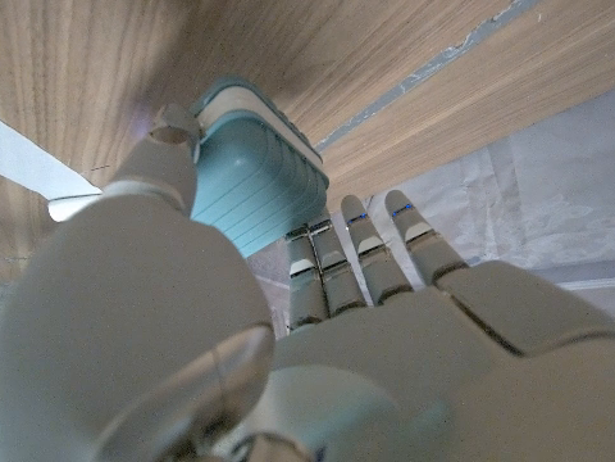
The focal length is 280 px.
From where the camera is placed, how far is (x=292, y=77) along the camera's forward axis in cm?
21.3

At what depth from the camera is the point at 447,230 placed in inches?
18.62

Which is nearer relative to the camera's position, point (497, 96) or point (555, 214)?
point (497, 96)

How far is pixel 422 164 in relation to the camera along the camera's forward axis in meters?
0.463

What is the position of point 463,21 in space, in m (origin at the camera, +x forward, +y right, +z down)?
(0.196, 0.106, -0.130)

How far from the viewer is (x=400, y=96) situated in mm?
265

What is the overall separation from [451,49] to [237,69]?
161 millimetres

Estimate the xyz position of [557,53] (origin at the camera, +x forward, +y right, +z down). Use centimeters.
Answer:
(25.2, 22.0, -14.3)

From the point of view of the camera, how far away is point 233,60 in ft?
0.614

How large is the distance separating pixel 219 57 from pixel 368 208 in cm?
46.1

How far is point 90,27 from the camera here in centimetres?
14.9

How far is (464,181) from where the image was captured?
18.12 inches

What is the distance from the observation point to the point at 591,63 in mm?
278

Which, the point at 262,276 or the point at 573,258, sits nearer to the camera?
the point at 573,258

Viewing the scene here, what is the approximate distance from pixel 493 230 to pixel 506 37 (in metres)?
0.274

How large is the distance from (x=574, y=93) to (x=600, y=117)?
57 mm

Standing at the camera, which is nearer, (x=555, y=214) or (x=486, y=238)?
(x=555, y=214)
